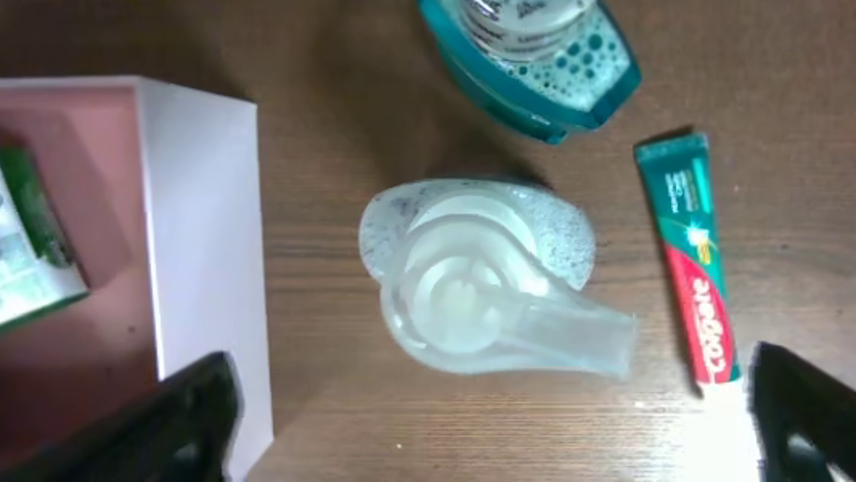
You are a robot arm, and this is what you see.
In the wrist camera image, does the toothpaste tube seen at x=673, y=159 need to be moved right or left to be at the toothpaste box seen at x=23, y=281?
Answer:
Left
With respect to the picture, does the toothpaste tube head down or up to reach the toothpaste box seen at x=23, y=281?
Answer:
Down
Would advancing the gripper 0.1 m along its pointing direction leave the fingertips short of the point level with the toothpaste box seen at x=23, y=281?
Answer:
Yes
